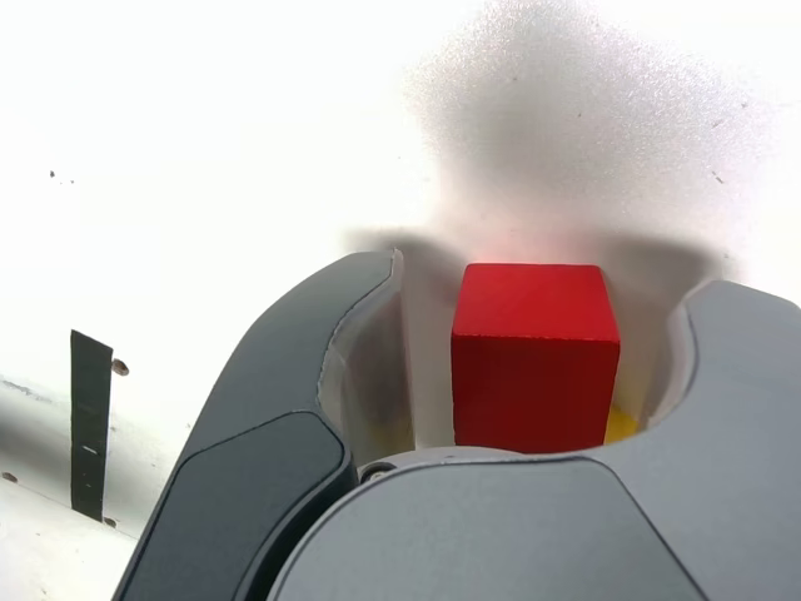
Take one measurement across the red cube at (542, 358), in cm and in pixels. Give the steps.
Physical size ≈ 4.0 cm
Endpoints: (452, 356), (618, 360)
Size in the image = √((618 - 452)² + (360 - 356)²) = 166 px
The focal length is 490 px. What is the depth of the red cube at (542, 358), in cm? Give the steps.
Depth = focal length · physical size / size in the image = 490 · 4.0 / 166 = 11.8 cm
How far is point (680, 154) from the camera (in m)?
0.125
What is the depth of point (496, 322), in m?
0.125
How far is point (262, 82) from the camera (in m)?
0.139
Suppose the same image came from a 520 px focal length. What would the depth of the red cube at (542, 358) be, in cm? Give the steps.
Depth = focal length · physical size / size in the image = 520 · 4.0 / 166 = 12.5 cm
